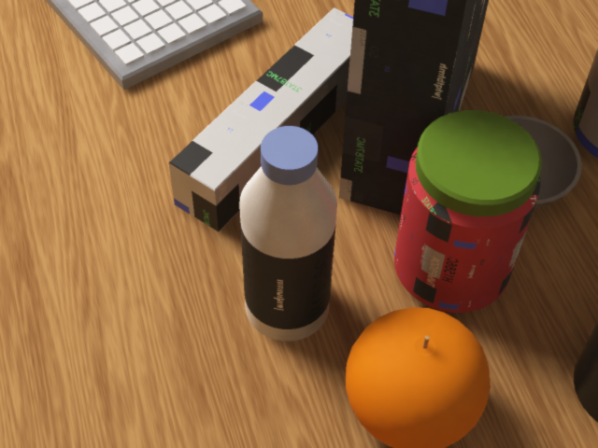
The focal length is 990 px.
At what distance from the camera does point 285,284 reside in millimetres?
576

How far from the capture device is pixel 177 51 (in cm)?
76.4

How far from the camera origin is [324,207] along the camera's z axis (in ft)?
1.784

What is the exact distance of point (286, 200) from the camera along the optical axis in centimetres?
52.9

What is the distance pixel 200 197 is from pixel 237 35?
190 mm

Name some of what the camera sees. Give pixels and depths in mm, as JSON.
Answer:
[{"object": "box", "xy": [259, 110], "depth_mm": 683}, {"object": "bottle", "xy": [288, 237], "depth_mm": 541}]

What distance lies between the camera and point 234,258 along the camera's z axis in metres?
0.668

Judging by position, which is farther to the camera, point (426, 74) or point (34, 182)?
point (34, 182)

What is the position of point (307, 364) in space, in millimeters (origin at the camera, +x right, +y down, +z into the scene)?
(6, 88, 621)

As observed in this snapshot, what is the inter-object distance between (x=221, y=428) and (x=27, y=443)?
0.377 feet

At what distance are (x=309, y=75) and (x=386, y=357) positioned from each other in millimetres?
243

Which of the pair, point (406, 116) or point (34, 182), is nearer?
point (406, 116)

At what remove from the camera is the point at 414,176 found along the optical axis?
58.1 centimetres

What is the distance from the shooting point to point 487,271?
60.2 cm

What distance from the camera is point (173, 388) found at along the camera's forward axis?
610mm

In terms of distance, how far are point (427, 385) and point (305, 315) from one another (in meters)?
0.104

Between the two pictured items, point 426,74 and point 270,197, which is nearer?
point 270,197

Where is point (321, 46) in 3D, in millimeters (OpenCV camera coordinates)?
(17, -129, 721)
